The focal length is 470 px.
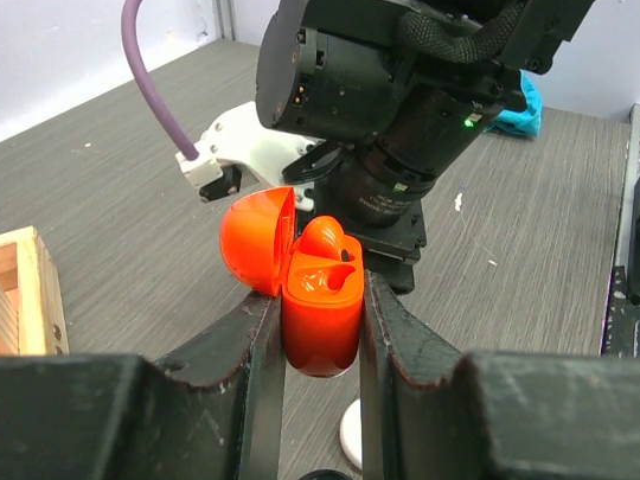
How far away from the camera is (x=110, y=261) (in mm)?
426

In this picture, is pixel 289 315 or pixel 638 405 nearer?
pixel 638 405

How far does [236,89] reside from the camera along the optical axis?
0.701 meters

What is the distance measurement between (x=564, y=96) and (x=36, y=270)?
2.335ft

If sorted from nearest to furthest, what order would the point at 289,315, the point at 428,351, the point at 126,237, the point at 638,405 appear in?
the point at 638,405 → the point at 428,351 → the point at 289,315 → the point at 126,237

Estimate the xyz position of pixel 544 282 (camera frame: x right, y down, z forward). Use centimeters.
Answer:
(19.5, 3.7, 39.9)

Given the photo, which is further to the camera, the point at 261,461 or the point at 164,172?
the point at 164,172

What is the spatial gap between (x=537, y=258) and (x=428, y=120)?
0.258 meters

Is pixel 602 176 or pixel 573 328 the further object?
pixel 602 176

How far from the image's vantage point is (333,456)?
0.293m

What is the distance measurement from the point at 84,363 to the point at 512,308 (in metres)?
0.388

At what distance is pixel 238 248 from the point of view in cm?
11.2

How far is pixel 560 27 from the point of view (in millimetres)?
186

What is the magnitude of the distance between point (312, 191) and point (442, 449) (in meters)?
0.240

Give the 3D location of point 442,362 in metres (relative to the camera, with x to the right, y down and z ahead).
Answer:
(0.020, 0.020, 0.077)

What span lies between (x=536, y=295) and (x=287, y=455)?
0.240 meters

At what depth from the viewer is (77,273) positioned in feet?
1.362

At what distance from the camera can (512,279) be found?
40.2 cm

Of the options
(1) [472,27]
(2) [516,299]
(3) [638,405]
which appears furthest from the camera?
(2) [516,299]

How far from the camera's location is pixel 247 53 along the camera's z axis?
812 mm

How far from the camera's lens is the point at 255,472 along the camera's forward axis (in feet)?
0.265

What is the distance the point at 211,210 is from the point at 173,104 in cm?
26.7

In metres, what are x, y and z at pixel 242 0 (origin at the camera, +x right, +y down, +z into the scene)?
(-0.146, -0.452, 0.861)
